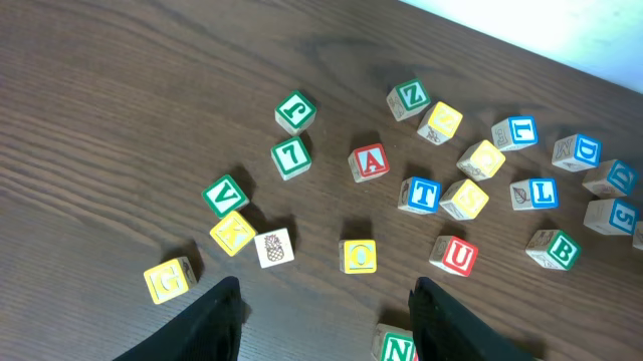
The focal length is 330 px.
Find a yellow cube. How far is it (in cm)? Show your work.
Pixel: (480, 161)
Edge pixels: (468, 149), (495, 173)
Span in pixels = √((495 - 468)² + (173 - 149)²) = 36 px
Physical span ≈ 3.6 cm
Depth = focal length · physical span / span in pixels = 330 · 3.6 / 36 = 33.0 cm
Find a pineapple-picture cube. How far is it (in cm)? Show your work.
Pixel: (273, 244)
Edge pixels: (257, 252), (291, 243)
Span in pixels = √((291 - 257)² + (252 - 243)²) = 35 px
Physical span ≈ 3.1 cm
Depth = focal length · physical span / span in pixels = 330 · 3.1 / 35 = 29.2 cm
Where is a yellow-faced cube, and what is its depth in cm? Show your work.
Pixel: (233, 234)
Edge pixels: (221, 220), (244, 246)
Span in pixels = √((244 - 221)² + (246 - 220)²) = 35 px
Physical span ≈ 3.1 cm
Depth = focal length · physical span / span in pixels = 330 · 3.1 / 35 = 29.2 cm
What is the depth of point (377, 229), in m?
0.34
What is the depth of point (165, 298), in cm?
27.7
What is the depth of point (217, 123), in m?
0.34
